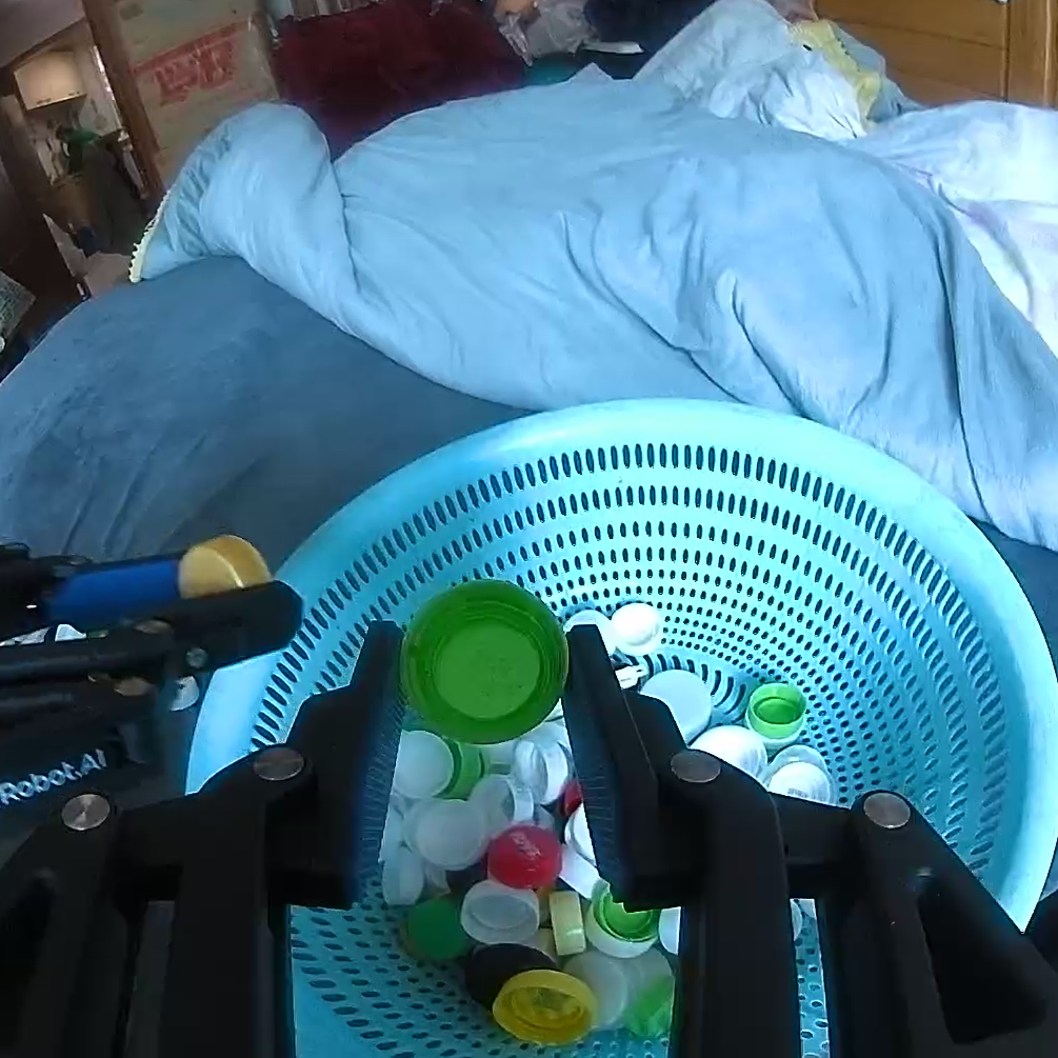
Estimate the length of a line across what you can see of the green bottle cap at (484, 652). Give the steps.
Physical size ~ 3.1 cm
Edges: (477, 745), (490, 578)
Size in pixels = sqrt((490 - 477)**2 + (745 - 578)**2) = 168 px
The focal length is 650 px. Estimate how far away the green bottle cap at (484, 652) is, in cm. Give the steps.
Distance from the camera = focal length * physical size / size in pixels = 650 * 3.1 / 168 = 12.0 cm
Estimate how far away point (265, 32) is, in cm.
141.6
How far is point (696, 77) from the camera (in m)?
1.08
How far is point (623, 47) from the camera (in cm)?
123.5
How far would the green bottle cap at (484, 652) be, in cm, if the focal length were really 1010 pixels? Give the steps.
Distance from the camera = focal length * physical size / size in pixels = 1010 * 3.1 / 168 = 18.6 cm
